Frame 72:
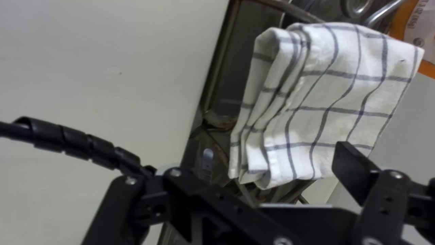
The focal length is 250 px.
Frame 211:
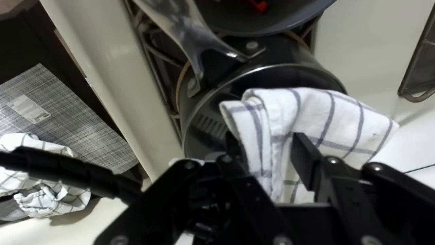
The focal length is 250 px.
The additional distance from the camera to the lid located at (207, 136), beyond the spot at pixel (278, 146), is 61 mm.
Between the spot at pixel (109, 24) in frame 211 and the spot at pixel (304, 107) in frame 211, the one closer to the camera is the spot at pixel (304, 107) in frame 211.
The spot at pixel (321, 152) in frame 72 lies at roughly 253 mm from the camera.
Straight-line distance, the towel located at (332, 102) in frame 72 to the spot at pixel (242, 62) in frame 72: 88 mm.
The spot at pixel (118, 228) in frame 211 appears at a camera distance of 81 mm.
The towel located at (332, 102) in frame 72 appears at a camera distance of 224 mm.
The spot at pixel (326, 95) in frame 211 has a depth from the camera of 173 mm.
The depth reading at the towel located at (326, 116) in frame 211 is 177 mm.
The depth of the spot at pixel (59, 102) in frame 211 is 535 mm.
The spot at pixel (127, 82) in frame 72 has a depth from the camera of 182 mm.
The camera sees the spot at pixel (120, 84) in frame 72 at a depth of 181 mm.
